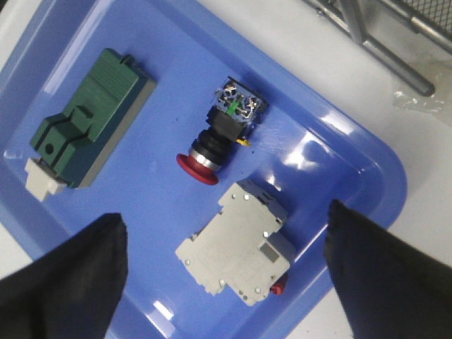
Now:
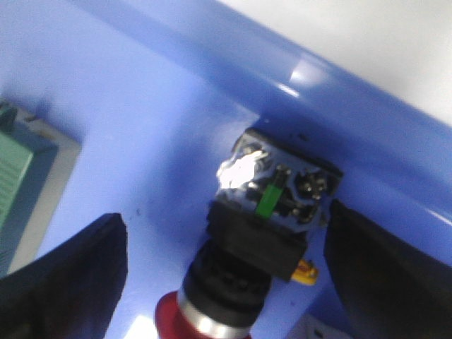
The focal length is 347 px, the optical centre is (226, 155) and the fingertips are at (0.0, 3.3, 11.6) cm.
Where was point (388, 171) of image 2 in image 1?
[288, 107]
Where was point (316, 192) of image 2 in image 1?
[252, 106]
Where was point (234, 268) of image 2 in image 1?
[215, 136]
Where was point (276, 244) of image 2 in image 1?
[232, 124]
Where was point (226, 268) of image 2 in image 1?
[211, 135]
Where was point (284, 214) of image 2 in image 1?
[238, 114]
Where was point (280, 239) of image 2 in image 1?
[234, 122]
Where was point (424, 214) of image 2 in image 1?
[299, 127]
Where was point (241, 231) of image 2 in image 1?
[219, 117]
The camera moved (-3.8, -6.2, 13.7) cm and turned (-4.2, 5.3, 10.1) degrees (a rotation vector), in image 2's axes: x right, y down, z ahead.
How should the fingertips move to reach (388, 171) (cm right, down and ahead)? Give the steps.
In image 1: (288, 107)
Lens distortion: small
Without the rotation = (288, 107) rotated by (4.2, -5.3, -10.1) degrees = (245, 74)
Parallax in x = 245 - 388 = -143 px
Pixels from centre = 245 - 226 = 19 px
Depth = (focal length × move right - pixels from centre × move ahead) / parallax = (347 × (-3.8) - 19 × 13.7) / (-143) = (-1318.6 - 260.3) / (-143) = -1578.9 / (-143) = 11.0 cm
Right of the camera = (x - centre x) × depth / focal length = (388 - 226) × 11.0 / 347 = 5.1 cm
Down from the camera = (y - centre y) × depth / focal length = (171 - 155) × 11.0 / 347 = 0.5 cm
Offset = (right, down, depth) - fingertips = (5.1, 0.5, 11.0) - (0.0, 3.3, 11.6) = (5.1, -2.8, -0.6) cm
Would closing now pinch that exact spot? no
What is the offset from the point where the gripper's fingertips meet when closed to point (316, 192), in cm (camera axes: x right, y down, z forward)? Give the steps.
In image 1: (252, 106)
Lens distortion: small
Without the rotation = (252, 106) rotated by (4.2, -5.3, -10.1) degrees = (209, 79)
Parallax in y = 79 - 192 = -113 px
Pixels from centre = 79 - 155 = -76 px
Depth = (focal length × move down - pixels from centre × move ahead) / parallax = (347 × (-6.2) - (-76) × 13.7) / (-113) = (-2151.4 - (-1041.2)) / (-113) = -1110.2 / (-113) = 9.8 cm
Right of the camera = (x - centre x) × depth / focal length = (316 - 226) × 9.8 / 347 = 2.5 cm
Down from the camera = (y - centre y) × depth / focal length = (192 - 155) × 9.8 / 347 = 1.0 cm
Offset = (right, down, depth) - fingertips = (2.5, 1.0, 9.8) - (0.0, 3.3, 11.6) = (2.5, -2.3, -1.8) cm
Would closing now pinch that exact spot? no
